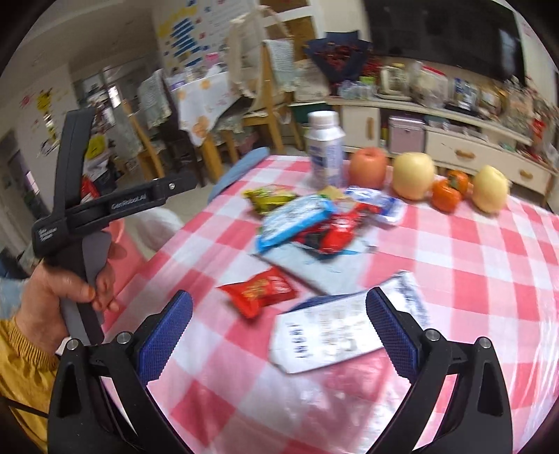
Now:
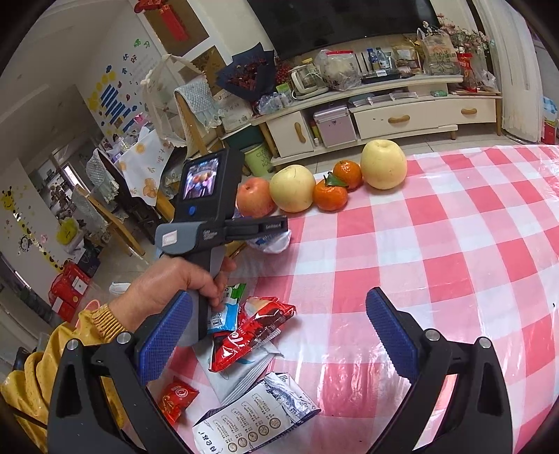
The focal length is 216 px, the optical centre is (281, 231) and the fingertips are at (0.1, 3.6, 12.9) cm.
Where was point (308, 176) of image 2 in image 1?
[432, 170]
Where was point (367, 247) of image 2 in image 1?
[475, 256]
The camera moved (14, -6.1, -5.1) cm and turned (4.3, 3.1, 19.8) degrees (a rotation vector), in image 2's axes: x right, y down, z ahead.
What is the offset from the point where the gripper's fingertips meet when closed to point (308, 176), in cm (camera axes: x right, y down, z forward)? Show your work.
Same point in image 1: (432, 170)
Lens distortion: too large to triangulate
Estimated depth ≈ 33.8 cm
Right of the camera ≈ 4.3 cm
Down from the camera ≈ -8.8 cm
Offset = (right, down, depth) - fingertips = (4.3, -8.8, 33.8) - (0.1, 3.6, 12.9) = (4.2, -12.4, 20.9) cm
Between the fingers? no
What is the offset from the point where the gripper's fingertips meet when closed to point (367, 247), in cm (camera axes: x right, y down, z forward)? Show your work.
Same point in image 1: (475, 256)
Lens distortion: too large to triangulate
Estimated depth ≈ 26.4 cm
Right of the camera ≈ 11.2 cm
Down from the camera ≈ 2.2 cm
Offset = (right, down, depth) - fingertips = (11.2, 2.2, 26.4) - (0.1, 3.6, 12.9) = (11.1, -1.4, 13.5) cm
Between the fingers? no
